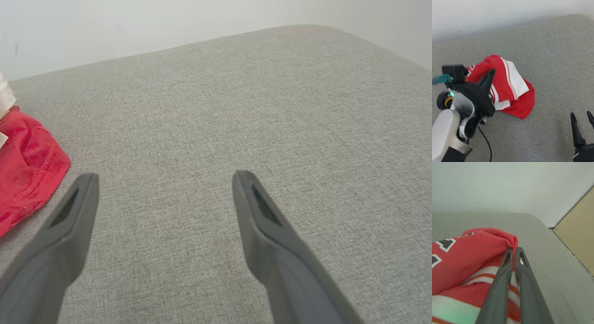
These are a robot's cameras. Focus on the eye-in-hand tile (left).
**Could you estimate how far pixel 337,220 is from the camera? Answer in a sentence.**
The distance between the camera and pixel 337,220 comes out to 0.201 m.

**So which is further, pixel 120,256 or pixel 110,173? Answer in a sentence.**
Ranking pixel 120,256 and pixel 110,173 by depth, the farther comes out as pixel 110,173.

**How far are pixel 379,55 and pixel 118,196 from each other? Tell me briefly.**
The 3D distance between pixel 379,55 and pixel 118,196 comes to 0.325 m.

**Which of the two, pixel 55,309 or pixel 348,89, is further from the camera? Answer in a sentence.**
Comparing pixel 348,89 and pixel 55,309, the more distant object is pixel 348,89.

